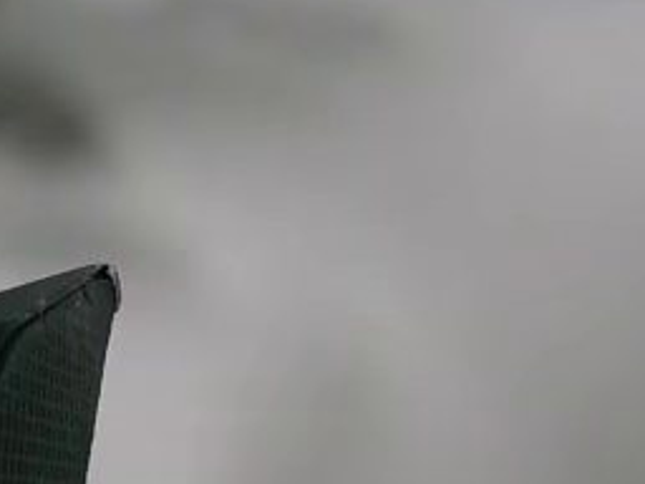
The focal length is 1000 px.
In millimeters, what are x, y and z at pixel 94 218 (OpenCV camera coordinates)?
(-49, -5, 216)

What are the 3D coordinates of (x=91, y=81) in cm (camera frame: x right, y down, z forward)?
(-5.8, -4.0, 24.9)

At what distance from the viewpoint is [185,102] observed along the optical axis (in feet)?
0.78

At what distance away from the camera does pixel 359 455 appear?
16.4 cm

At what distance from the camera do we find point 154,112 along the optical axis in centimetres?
23.6

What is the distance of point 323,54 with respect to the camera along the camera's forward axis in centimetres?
24.2

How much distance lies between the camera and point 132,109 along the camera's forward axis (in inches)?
9.40

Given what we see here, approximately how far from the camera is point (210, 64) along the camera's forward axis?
24.7 cm

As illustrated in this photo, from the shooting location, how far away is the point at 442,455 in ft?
0.53

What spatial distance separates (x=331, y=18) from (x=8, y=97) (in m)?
0.08

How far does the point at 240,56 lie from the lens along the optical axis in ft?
0.81

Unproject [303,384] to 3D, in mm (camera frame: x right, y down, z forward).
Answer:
(-3, 25, 175)

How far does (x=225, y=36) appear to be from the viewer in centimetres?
25.3
